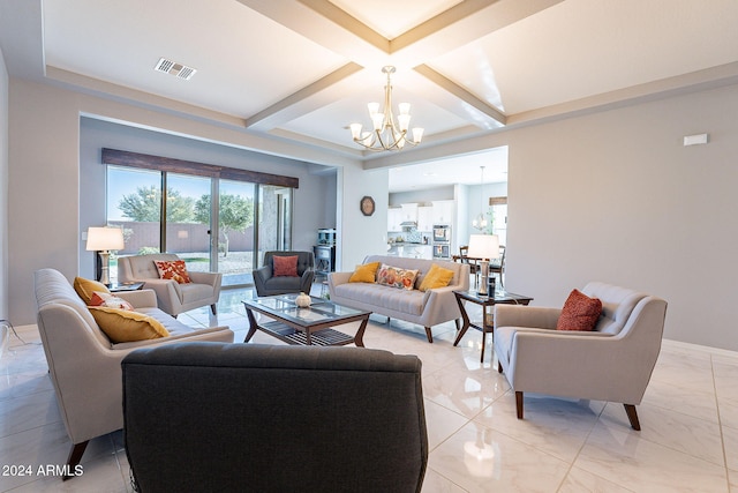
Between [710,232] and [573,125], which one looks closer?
[710,232]

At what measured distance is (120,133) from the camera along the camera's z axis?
17.1 feet

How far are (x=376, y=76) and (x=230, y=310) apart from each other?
146 inches

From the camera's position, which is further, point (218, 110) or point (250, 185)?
point (250, 185)

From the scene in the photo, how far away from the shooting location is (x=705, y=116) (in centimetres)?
341

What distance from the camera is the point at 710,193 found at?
339 centimetres

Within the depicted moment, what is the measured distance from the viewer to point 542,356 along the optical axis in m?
2.11

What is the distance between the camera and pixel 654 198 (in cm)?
370

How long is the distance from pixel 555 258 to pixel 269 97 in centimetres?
419

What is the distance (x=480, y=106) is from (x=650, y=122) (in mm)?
1845

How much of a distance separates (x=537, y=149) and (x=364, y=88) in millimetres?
2585

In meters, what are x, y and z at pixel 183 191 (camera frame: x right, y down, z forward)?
(-3.34, -1.00, 6.03)

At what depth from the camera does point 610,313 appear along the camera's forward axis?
7.52 ft

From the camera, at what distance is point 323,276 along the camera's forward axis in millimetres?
8000

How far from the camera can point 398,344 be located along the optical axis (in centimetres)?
356

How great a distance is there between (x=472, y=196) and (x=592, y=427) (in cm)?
917

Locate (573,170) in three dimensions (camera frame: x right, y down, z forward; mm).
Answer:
(2602, -968, 4246)

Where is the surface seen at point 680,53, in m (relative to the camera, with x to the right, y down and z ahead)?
(2.73, -1.68, 2.92)

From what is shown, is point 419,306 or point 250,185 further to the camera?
point 250,185

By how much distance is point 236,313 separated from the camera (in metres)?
4.70

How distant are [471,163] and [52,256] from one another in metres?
7.18

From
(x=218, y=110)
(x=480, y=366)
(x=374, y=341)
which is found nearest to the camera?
(x=480, y=366)

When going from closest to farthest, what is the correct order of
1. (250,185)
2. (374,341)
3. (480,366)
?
(480,366)
(374,341)
(250,185)
